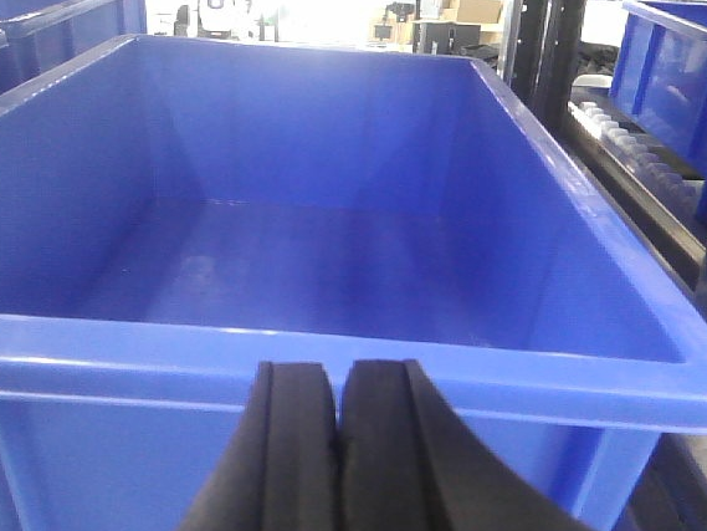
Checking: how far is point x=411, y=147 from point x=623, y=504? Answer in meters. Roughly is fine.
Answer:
~0.46 meters.
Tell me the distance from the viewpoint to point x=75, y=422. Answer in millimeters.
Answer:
~209 millimeters.
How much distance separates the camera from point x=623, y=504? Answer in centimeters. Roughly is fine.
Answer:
~23 centimeters.
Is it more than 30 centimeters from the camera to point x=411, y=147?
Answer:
Yes.
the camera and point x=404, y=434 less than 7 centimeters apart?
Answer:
No.
